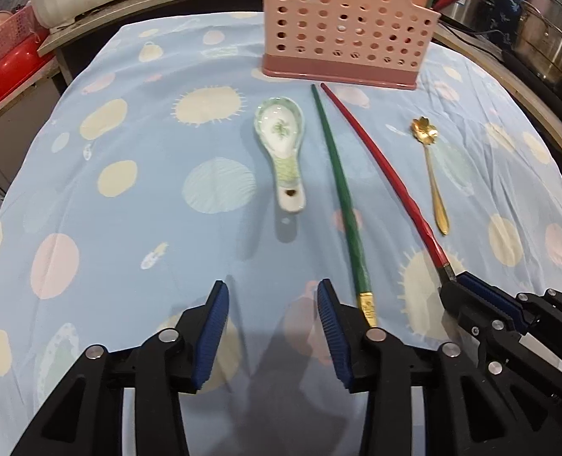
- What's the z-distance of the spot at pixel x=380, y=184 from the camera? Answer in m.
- 0.175 m
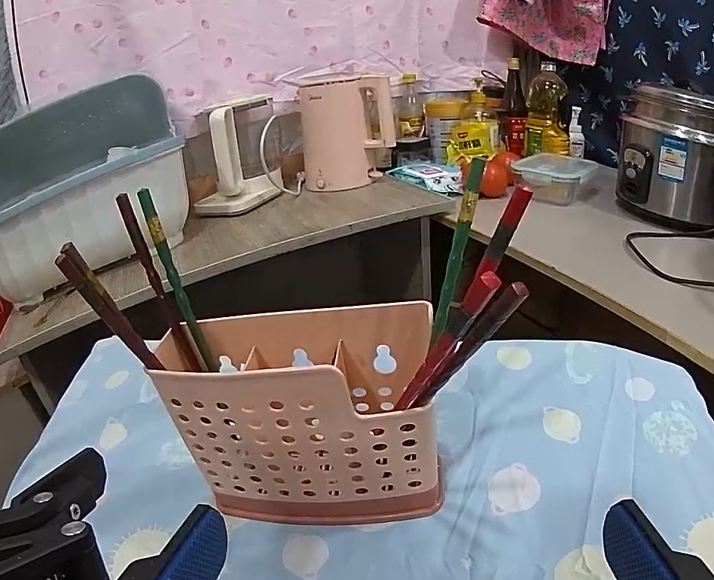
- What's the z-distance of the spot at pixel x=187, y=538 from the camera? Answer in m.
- 0.081 m
